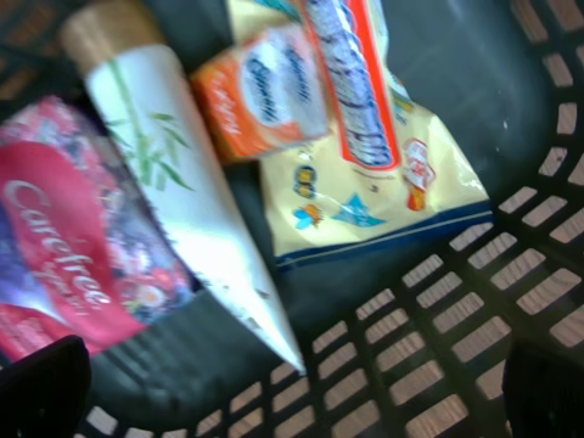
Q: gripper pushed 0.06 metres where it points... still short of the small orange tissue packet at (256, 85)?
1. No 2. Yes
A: 2
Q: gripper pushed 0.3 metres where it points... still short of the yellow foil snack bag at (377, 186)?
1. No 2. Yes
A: 1
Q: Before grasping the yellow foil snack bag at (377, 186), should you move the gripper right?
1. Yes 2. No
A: 1
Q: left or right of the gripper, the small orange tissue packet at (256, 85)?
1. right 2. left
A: 2
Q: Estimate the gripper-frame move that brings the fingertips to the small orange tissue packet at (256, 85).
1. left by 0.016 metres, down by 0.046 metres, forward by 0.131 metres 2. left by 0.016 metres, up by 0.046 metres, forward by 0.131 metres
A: 2
